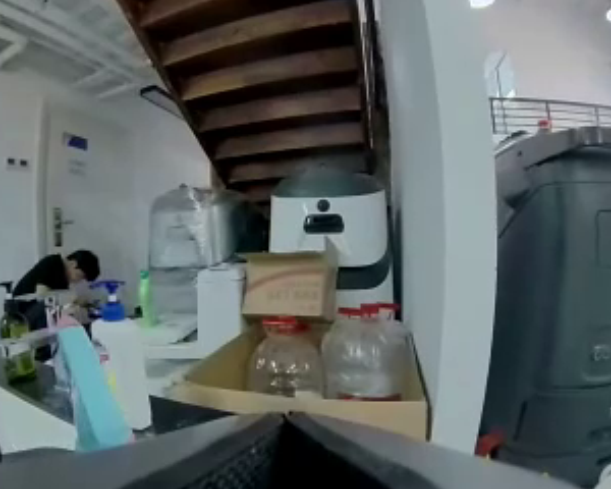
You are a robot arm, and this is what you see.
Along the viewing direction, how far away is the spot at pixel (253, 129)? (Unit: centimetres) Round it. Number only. 221
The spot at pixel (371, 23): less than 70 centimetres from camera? No
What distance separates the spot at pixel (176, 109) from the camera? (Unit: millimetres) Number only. 3064
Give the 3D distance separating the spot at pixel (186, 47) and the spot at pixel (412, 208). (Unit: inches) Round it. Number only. 64
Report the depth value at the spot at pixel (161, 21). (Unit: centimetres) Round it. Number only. 144
